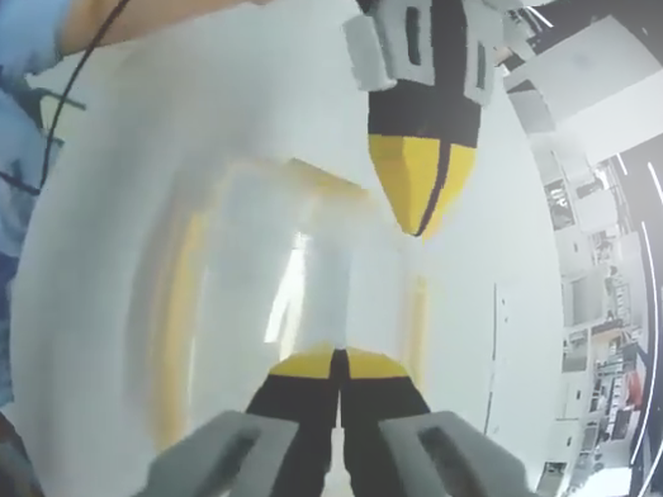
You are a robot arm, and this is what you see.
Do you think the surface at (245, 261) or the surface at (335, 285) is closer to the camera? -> the surface at (245, 261)
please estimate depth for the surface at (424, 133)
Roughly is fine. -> 91 mm
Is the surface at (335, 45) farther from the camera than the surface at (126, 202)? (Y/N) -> Y
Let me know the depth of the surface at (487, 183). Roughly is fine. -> 450 mm
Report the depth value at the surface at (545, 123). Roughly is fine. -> 1056 mm
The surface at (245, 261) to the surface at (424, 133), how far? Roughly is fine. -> 151 mm
